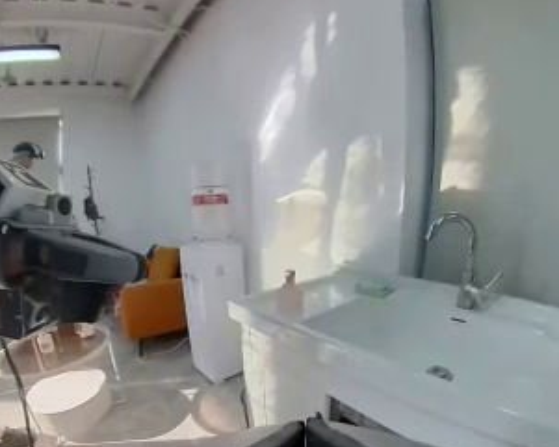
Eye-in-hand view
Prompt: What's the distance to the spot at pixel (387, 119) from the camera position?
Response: approx. 91 cm

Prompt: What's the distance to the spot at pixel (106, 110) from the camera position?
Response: approx. 388 cm

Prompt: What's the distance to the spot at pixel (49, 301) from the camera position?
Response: approx. 24 cm

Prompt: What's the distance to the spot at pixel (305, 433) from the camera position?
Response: approx. 9 cm

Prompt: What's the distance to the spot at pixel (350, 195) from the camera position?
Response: approx. 105 cm

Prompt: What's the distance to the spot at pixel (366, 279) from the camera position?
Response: approx. 92 cm

